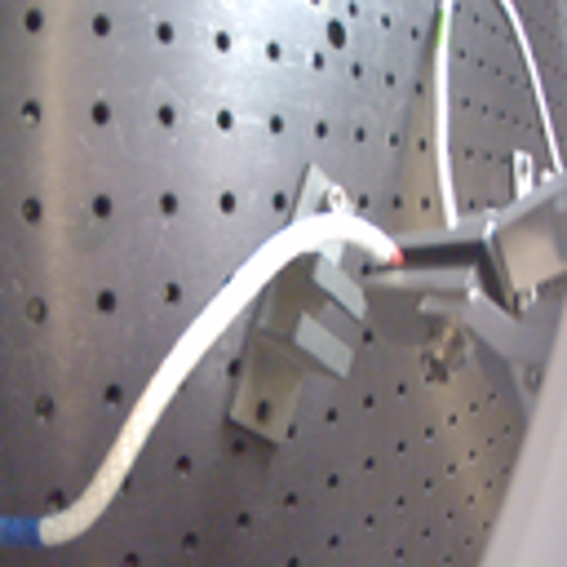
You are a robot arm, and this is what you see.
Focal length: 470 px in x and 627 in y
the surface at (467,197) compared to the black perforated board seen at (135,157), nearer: black perforated board seen at (135,157)
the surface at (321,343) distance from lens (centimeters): 17
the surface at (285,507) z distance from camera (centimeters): 19
